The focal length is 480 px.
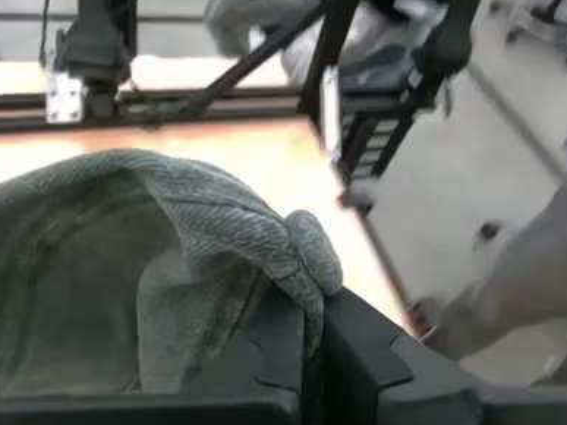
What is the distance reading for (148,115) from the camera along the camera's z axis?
77.6 centimetres

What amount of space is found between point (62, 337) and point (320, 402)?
92mm

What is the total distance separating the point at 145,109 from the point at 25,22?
2017mm

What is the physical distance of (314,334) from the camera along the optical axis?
0.09 m

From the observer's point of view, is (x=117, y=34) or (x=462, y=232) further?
(x=462, y=232)

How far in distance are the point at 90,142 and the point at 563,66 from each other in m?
3.33

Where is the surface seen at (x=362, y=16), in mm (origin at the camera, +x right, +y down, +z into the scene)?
(256, -641, 1560)

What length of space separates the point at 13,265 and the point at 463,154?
2441 mm

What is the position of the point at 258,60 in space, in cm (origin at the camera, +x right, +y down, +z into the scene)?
(-4.1, -24.6, 76.5)

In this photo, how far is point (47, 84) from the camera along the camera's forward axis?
0.77 metres

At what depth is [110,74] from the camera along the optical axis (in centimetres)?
65.9

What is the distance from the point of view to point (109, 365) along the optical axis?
0.14m

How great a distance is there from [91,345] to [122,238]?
40 mm

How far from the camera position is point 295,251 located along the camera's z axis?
96mm

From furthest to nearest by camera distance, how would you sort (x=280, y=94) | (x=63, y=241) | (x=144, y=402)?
1. (x=280, y=94)
2. (x=63, y=241)
3. (x=144, y=402)

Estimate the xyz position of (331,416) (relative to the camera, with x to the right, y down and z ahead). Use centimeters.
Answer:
(0.8, 3.5, 8.2)

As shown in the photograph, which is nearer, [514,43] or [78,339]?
[78,339]

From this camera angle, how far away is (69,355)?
143mm

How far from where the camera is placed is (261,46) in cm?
75.8

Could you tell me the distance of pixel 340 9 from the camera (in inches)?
28.55

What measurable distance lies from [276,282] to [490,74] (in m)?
3.18

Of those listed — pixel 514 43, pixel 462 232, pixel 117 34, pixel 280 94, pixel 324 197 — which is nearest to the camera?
pixel 117 34
